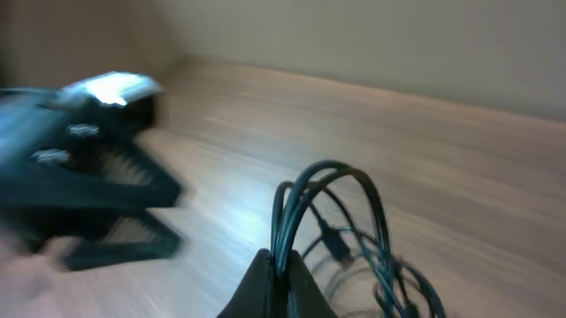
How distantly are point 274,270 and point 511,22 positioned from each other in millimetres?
466

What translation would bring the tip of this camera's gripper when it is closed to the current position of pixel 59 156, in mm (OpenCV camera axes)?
(-107, -36, 44)

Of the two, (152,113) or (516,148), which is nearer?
(152,113)

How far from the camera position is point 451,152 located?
42.9 centimetres

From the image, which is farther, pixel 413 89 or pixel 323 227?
pixel 413 89

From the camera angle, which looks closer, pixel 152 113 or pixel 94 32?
pixel 152 113

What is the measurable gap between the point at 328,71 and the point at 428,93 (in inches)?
8.04

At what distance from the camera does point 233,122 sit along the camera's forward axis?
0.616 meters

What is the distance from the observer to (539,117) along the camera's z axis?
0.425 metres

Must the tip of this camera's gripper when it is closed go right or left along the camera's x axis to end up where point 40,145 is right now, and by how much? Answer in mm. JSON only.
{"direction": "left", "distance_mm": 112}

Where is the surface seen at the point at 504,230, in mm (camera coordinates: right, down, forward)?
(271, 87, 343)

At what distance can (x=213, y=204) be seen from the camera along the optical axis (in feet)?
1.601

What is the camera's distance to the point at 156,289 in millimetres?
417

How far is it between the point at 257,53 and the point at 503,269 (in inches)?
24.28

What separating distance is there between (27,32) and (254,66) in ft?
1.606

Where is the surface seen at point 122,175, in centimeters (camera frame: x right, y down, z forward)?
(-8.4, 0.9, 15.2)

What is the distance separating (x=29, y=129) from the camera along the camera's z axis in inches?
5.30

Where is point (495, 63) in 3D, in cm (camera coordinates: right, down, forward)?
(31.6, -13.9, 41.6)

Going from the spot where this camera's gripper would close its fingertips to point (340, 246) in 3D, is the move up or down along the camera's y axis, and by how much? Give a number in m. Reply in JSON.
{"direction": "down", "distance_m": 0.083}

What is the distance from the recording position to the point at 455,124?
1.506ft

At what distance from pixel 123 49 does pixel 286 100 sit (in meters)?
0.482

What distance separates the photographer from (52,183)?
0.127 meters

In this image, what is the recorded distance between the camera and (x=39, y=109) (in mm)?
145

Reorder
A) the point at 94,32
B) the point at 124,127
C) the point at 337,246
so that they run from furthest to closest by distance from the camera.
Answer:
the point at 94,32 → the point at 337,246 → the point at 124,127

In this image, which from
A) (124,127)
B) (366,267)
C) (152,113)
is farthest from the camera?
(366,267)

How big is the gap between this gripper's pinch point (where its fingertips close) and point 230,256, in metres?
0.349

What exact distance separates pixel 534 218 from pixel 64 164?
1.525 ft
